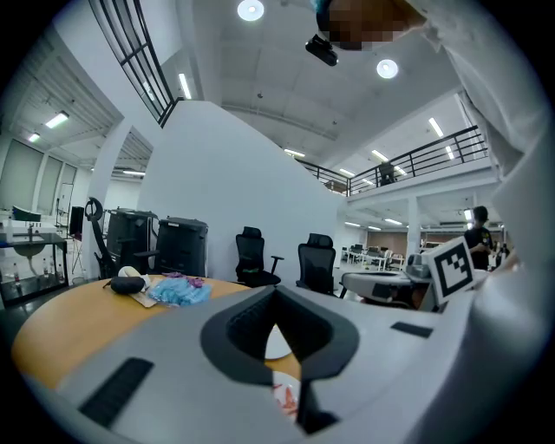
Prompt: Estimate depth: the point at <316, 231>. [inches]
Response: 106.6in.

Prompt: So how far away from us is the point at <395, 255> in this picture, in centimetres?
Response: 475.3cm.

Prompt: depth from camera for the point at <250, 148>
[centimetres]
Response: 225.3cm.

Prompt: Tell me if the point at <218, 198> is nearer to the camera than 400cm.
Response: Yes.

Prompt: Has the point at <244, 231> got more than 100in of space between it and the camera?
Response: No.

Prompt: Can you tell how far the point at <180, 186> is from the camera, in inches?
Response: 71.7in.

